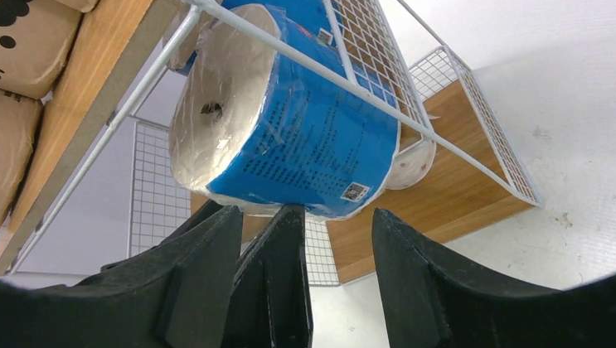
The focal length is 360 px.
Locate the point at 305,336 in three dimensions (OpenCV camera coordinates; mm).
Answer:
(-1, 92, 204)

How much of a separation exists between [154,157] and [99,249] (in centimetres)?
26.8

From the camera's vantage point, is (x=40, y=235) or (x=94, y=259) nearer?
(x=40, y=235)

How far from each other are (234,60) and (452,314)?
16.0cm

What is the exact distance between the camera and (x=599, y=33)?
14.64 inches

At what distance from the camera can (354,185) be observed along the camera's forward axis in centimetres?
20.7

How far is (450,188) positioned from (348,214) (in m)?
0.262

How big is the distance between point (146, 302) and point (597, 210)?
42.0 centimetres

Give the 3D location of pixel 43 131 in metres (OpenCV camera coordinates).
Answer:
(-0.176, -0.028, 0.239)

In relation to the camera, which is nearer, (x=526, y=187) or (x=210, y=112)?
(x=210, y=112)

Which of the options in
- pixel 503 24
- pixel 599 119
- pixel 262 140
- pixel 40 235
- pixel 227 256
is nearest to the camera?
pixel 227 256

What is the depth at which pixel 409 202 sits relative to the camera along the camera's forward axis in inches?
18.99

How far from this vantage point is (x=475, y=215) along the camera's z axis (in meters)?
0.418

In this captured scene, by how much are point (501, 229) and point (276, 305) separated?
0.314m

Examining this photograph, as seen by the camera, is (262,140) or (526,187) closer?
(262,140)

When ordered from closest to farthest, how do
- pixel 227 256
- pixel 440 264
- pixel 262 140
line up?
pixel 440 264 < pixel 227 256 < pixel 262 140

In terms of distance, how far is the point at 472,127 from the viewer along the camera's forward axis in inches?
17.31

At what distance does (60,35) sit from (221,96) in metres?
0.121

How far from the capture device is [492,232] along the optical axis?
41.2 cm

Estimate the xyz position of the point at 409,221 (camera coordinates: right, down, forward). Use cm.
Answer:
(13.6, 6.3, 47.8)

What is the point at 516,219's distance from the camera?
39.5 cm

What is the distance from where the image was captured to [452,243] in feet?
1.455

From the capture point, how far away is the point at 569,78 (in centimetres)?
38.4
